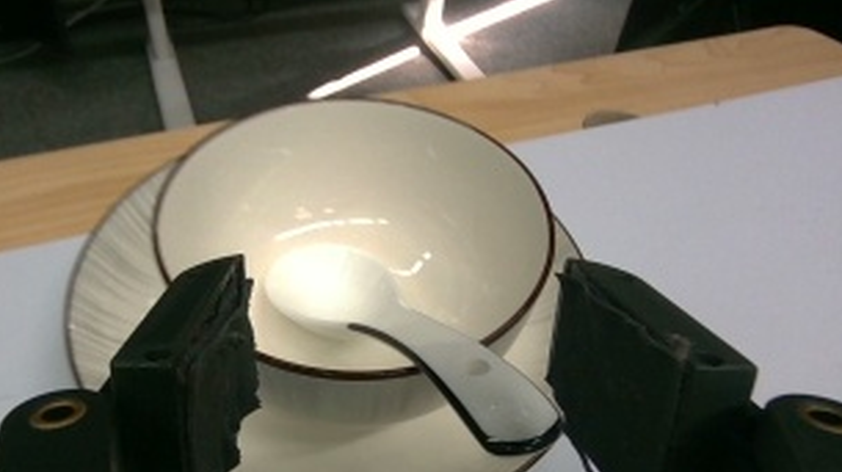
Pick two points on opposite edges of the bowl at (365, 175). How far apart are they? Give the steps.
True span ≈ 11.0 cm
Edges: (153, 240), (553, 240)
Apparent span = 553 - 153 = 400 px
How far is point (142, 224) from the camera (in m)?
0.229
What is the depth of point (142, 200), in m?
0.233
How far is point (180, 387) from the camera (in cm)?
6.9
